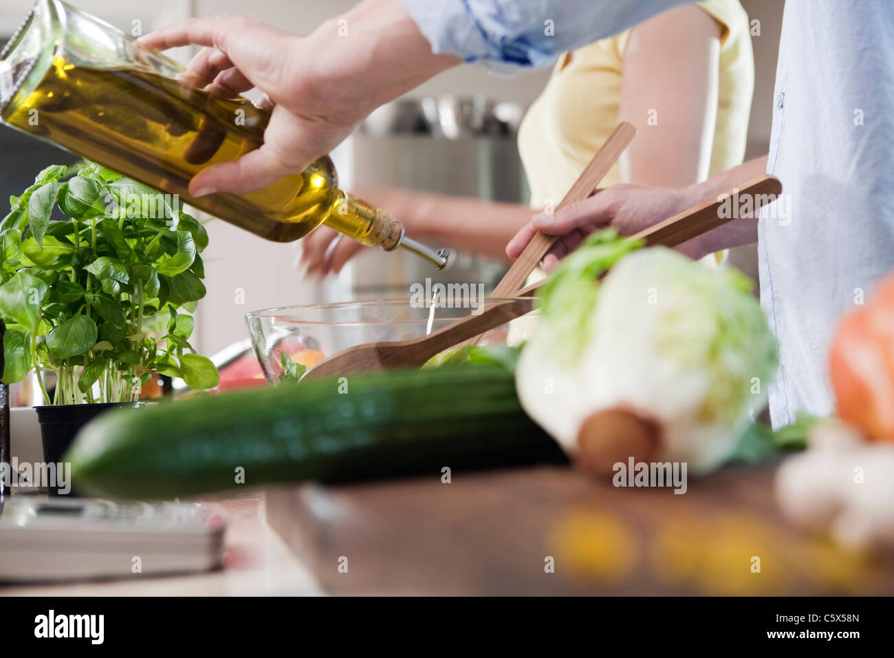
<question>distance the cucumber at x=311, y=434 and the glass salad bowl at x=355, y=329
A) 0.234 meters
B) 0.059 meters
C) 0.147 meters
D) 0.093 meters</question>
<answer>A</answer>
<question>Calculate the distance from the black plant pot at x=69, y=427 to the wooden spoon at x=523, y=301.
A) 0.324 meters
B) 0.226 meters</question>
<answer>A</answer>
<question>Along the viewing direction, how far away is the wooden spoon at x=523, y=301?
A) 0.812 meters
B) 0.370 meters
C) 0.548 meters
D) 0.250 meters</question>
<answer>A</answer>
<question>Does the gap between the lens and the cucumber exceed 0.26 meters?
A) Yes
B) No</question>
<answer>A</answer>
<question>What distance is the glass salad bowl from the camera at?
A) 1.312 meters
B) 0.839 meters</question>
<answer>B</answer>
